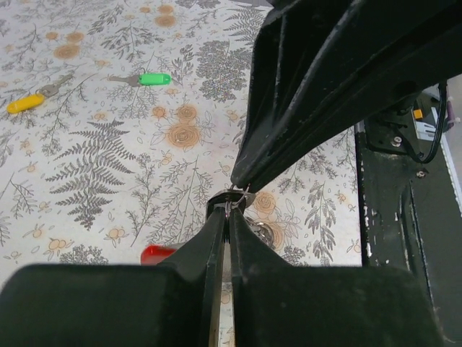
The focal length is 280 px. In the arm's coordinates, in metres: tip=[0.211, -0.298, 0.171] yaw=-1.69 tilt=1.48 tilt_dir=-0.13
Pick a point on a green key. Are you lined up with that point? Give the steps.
Green key: at (146, 79)
Spot straight below the gripper: (218, 286)
Offset right in the picture: about -0.117 m
Offset up in the picture: about 0.295 m
Picture right, in the arm's axes = (cos(yaw), sin(yaw)) = (cos(-1.69), sin(-1.69)) = (-0.119, -0.993)
Picture up, in the arm's axes = (-sin(yaw), cos(yaw)) = (0.993, -0.119)
Move = offset right * picture right + offset up * picture up = -0.117 * (-0.119, -0.993) + 0.295 * (0.993, -0.119) = (0.307, 0.081) m
New position = tip + move = (0.211, -0.298) + (0.307, 0.081) = (0.518, -0.217) m
Length of the move = sqrt(0.307^2 + 0.081^2) = 0.318 m
Lined up (within 0.02 m)? 0.318 >= 0.02, so no
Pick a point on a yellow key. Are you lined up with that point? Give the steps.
Yellow key: at (32, 100)
Spot straight below the gripper: (218, 286)
Offset right in the picture: about -0.264 m
Offset up in the picture: about 0.237 m
Picture right, in the arm's axes = (cos(yaw), sin(yaw)) = (cos(-1.69), sin(-1.69)) = (-0.119, -0.993)
Picture up, in the arm's axes = (-sin(yaw), cos(yaw)) = (0.993, -0.119)
Move = offset right * picture right + offset up * picture up = -0.264 * (-0.119, -0.993) + 0.237 * (0.993, -0.119) = (0.267, 0.234) m
New position = tip + move = (0.211, -0.298) + (0.267, 0.234) = (0.478, -0.064) m
Length of the move = sqrt(0.267^2 + 0.234^2) = 0.355 m
Lined up (within 0.02 m)? 0.355 >= 0.02, so no
